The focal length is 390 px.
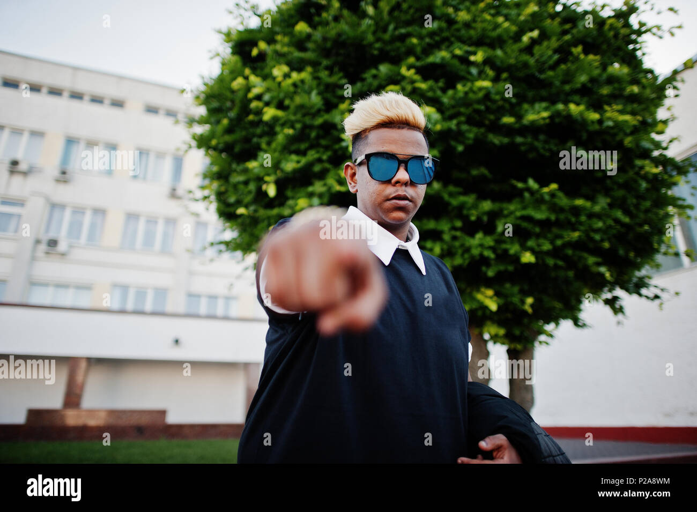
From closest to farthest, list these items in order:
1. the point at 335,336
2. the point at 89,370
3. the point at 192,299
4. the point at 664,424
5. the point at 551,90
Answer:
the point at 335,336, the point at 551,90, the point at 664,424, the point at 89,370, the point at 192,299

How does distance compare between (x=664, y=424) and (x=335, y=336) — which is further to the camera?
(x=664, y=424)

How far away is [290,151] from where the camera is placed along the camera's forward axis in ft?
13.8

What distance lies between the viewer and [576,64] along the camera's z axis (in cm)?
399

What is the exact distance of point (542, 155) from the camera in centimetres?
414

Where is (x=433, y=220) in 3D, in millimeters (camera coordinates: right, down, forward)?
(869, -367, 4035)

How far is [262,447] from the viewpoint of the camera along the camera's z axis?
1414 millimetres

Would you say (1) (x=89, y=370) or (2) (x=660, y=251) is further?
(1) (x=89, y=370)

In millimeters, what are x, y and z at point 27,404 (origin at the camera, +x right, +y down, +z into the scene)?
(-10771, 4977, 13227)

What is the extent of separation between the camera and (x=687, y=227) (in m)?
9.30

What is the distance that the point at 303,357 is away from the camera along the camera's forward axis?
134 centimetres

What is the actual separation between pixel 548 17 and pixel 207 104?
4.14m

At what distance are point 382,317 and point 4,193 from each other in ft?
61.4

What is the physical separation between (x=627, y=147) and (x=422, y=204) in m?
2.24

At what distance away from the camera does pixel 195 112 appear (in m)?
17.5

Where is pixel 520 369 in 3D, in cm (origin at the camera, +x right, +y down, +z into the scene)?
(273, 179, 625)

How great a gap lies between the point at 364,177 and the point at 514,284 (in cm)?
319

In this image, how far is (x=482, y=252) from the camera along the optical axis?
397 centimetres

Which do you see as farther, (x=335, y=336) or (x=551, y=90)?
(x=551, y=90)

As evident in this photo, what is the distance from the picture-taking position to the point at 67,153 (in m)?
16.2

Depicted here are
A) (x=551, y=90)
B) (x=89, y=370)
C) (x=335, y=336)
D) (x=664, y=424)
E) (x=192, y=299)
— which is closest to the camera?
(x=335, y=336)

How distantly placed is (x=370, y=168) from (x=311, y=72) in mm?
2833

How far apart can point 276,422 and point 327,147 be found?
10.8 ft
